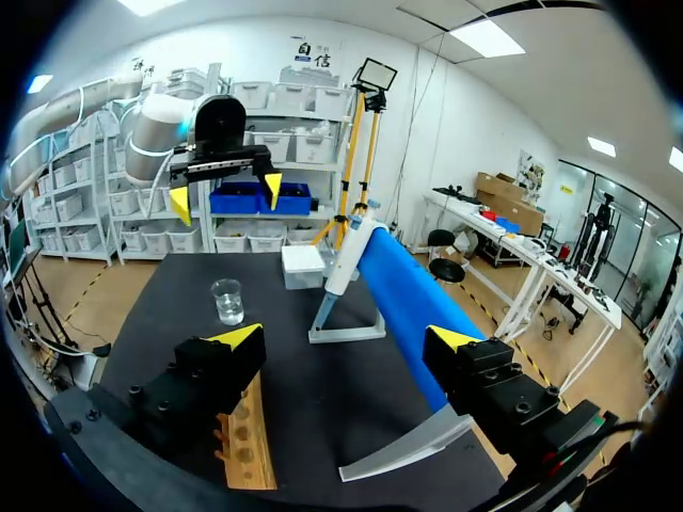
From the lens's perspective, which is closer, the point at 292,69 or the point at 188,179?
the point at 188,179

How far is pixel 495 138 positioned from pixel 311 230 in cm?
305.2

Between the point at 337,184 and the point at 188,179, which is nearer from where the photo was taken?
the point at 188,179

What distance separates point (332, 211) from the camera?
2.01 m

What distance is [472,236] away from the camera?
2709 millimetres

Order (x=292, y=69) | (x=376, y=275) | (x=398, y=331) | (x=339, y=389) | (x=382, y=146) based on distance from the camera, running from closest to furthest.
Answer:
1. (x=398, y=331)
2. (x=376, y=275)
3. (x=339, y=389)
4. (x=292, y=69)
5. (x=382, y=146)

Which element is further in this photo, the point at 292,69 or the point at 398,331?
the point at 292,69

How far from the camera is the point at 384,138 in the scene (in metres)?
2.23

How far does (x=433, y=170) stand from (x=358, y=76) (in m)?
1.70

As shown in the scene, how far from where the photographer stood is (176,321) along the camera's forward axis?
0.39 metres

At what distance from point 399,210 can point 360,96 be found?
155.6cm

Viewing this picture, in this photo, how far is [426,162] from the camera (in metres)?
2.50

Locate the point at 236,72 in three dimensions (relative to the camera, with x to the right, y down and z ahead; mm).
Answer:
(-1081, -1743, 1506)

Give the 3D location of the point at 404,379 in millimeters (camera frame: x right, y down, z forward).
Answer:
(112, 247, 365)

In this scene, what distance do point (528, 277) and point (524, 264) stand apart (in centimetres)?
234.5

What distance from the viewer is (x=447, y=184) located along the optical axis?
8.912ft

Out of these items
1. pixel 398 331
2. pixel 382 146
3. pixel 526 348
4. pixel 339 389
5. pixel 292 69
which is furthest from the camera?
pixel 382 146

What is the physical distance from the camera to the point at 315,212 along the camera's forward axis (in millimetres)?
1894

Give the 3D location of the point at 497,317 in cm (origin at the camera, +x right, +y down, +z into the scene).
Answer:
(143.5, 65.0, 170.6)

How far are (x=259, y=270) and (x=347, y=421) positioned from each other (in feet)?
1.60

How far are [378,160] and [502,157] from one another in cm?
224.2

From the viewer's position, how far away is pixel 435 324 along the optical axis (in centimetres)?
16.3

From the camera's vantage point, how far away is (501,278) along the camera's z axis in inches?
94.01
